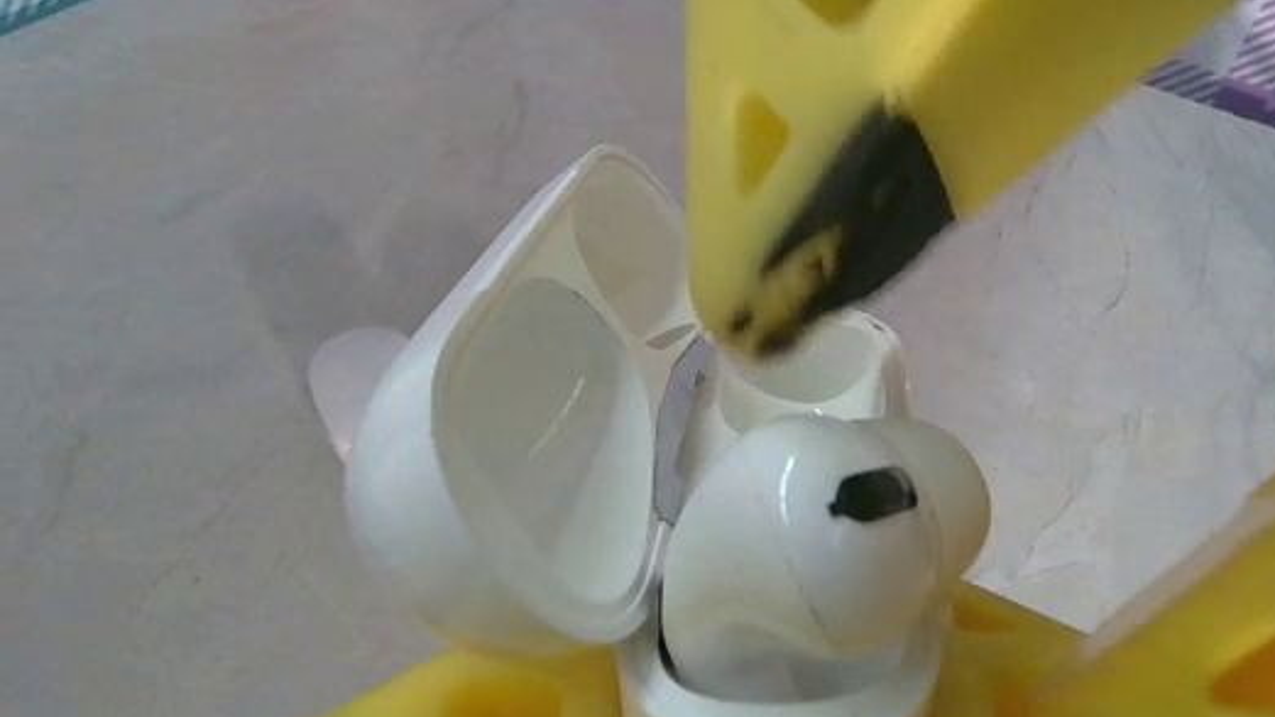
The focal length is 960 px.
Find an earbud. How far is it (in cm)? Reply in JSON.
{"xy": [828, 529], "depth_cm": 5.5}
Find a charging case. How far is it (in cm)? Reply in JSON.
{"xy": [502, 453], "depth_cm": 5.6}
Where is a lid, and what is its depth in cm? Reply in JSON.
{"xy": [520, 404], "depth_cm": 6.1}
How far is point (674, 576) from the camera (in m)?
0.058
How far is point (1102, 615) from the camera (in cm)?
34.7
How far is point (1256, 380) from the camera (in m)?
0.449
